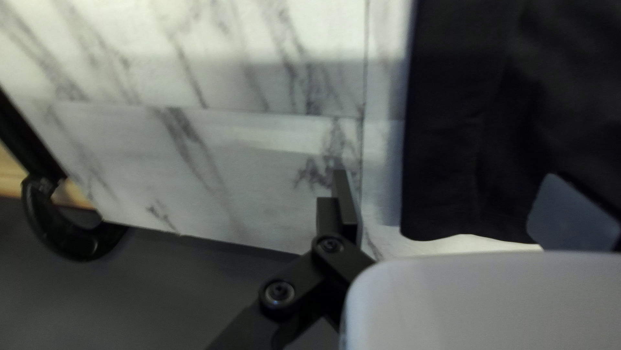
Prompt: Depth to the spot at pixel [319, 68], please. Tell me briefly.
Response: Somewhere near 19.0 centimetres.

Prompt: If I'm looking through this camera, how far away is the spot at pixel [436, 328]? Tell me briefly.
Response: About 6.4 centimetres.

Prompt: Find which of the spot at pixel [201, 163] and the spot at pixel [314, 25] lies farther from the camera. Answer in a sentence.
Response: The spot at pixel [201, 163] is the more distant one.

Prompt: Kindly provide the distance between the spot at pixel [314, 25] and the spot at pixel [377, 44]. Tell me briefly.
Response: Approximately 3.4 centimetres.

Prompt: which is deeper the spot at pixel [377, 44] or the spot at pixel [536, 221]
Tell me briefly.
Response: the spot at pixel [377, 44]

